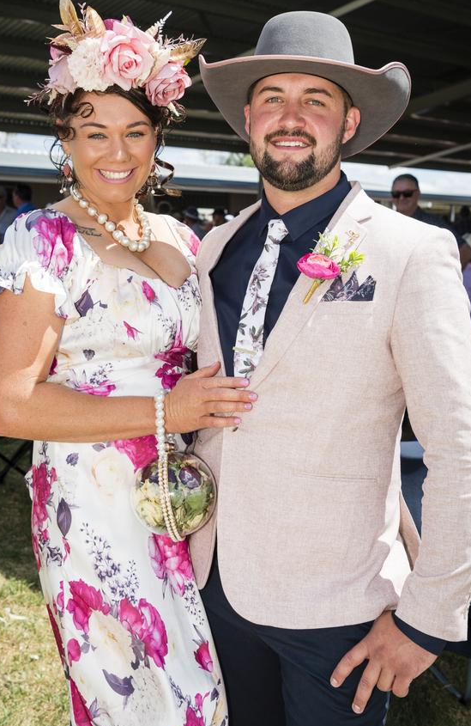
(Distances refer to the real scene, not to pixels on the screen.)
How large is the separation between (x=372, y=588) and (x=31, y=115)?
39.2ft

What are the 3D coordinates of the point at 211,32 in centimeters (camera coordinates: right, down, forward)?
(-30, -411, 894)

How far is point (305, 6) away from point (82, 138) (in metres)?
7.17

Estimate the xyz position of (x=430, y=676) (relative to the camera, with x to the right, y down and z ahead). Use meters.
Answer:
(0.92, 1.49, 3.39)

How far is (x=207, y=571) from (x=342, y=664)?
46 cm

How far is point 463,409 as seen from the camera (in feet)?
5.17

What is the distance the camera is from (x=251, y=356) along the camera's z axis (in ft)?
6.02

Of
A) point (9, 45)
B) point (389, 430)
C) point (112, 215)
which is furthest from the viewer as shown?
point (9, 45)

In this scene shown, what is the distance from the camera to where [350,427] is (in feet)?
5.65

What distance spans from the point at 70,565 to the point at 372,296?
109cm

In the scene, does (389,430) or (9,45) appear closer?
(389,430)

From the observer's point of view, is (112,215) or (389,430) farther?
(112,215)

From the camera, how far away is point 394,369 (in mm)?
1711

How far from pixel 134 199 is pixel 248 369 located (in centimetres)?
74

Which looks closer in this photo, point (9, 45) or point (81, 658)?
point (81, 658)

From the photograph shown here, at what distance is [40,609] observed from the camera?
3949mm

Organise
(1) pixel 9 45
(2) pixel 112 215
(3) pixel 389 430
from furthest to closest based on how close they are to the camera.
(1) pixel 9 45 → (2) pixel 112 215 → (3) pixel 389 430

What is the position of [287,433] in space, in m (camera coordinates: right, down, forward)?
(0.13, 0.17, 1.76)

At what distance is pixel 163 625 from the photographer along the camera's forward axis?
1.92 metres

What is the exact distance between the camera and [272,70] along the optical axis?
1.98m

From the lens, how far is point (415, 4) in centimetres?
813

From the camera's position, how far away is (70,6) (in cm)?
194

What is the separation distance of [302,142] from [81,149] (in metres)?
0.62
